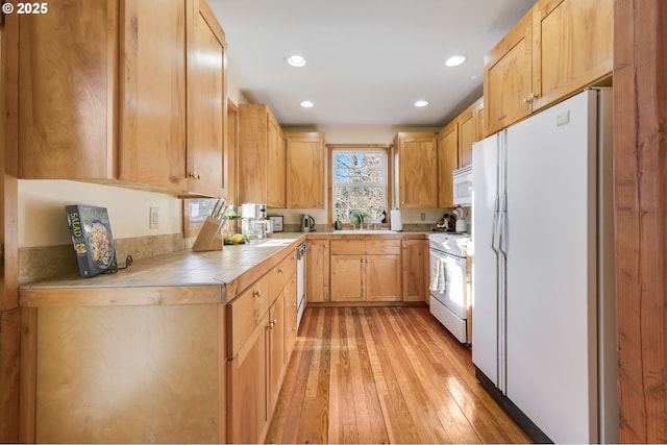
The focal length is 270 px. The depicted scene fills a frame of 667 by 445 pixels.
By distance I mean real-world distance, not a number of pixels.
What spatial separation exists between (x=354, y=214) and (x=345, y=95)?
5.58 feet

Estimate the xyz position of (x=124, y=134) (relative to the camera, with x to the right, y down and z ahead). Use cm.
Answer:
(-65, -27, 84)

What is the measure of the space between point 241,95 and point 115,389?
2.80m

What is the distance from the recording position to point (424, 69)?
8.24ft

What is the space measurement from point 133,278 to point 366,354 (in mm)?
1856

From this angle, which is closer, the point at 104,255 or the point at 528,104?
the point at 104,255

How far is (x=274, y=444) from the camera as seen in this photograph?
1.34 m

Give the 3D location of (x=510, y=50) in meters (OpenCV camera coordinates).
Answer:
(1.08, -1.05, 1.65)

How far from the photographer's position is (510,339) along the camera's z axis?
1.52 m

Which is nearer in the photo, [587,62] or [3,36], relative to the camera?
[3,36]

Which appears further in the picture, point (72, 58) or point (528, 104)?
point (528, 104)

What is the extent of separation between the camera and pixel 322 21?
188 cm

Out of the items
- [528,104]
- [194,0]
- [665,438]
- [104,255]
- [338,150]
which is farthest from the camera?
[338,150]

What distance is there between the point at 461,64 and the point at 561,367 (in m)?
2.42

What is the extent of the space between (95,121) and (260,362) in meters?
1.09

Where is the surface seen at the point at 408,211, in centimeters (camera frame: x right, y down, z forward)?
(112, -17, 409)

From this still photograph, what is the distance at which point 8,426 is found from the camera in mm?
778

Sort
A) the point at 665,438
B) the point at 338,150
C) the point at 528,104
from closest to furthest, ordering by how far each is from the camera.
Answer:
the point at 665,438
the point at 528,104
the point at 338,150

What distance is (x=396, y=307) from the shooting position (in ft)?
11.5

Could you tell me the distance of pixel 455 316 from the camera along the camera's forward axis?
2486mm

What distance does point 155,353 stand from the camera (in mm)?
832

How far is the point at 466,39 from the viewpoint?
2.10 m

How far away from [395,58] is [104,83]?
2.20 meters
